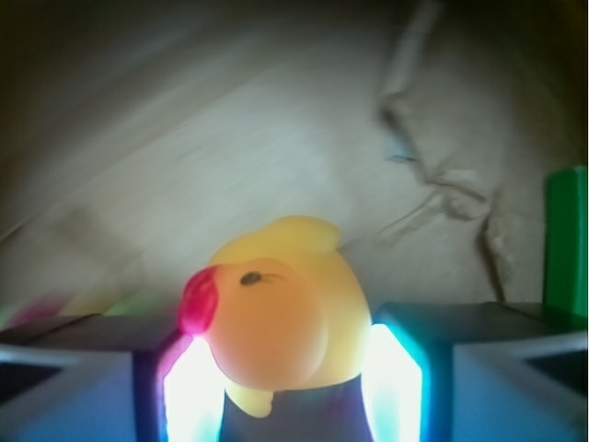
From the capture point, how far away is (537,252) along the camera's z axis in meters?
0.094

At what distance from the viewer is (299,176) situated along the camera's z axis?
0.313ft

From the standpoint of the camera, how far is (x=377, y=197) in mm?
95

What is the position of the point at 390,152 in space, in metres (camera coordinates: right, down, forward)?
(0.035, -0.023, 0.096)

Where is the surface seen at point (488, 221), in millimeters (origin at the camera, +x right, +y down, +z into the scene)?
(67, -1, 95)

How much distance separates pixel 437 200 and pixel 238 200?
6.3 centimetres

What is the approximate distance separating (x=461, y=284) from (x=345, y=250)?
0.039 metres

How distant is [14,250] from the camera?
0.301 ft

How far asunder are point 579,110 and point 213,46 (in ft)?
0.409

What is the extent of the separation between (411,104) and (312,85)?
0.033m

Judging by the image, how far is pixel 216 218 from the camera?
0.094m

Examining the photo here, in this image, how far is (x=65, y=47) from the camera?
0.093 m

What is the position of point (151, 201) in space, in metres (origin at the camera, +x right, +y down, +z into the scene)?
(-0.040, -0.008, 0.094)

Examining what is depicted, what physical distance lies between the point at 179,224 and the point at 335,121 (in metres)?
0.059

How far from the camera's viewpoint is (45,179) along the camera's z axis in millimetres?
93

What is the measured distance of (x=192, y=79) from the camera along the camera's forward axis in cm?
9.5

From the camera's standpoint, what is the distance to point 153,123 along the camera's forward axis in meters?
0.095

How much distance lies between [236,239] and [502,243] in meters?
0.085
